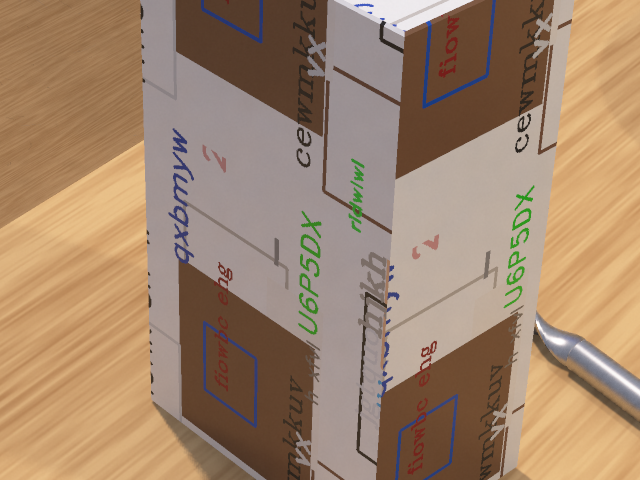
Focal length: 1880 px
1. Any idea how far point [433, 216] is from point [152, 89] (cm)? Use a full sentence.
Measured point to point, point [433, 216] and point [152, 89] are 9.3 centimetres apart.
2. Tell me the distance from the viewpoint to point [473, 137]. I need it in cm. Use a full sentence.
The range from the camera to point [473, 137] is 46.8 centimetres.
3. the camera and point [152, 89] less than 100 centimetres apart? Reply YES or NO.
YES
